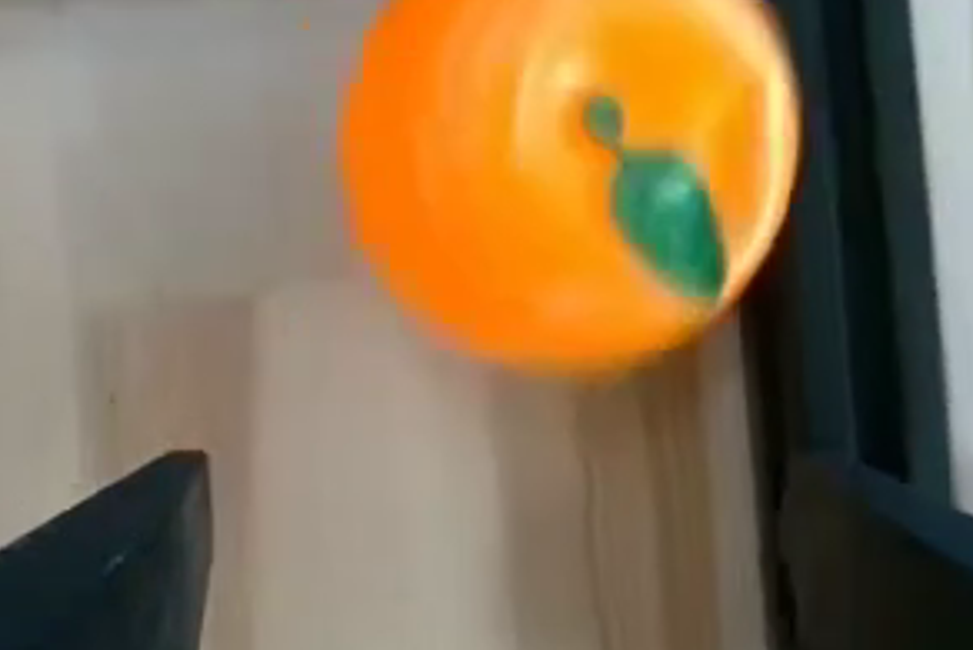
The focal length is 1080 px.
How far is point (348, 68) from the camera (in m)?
0.15
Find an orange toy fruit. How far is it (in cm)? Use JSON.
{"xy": [564, 128], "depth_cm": 10.7}
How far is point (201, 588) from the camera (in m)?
0.10
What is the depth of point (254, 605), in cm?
15.1
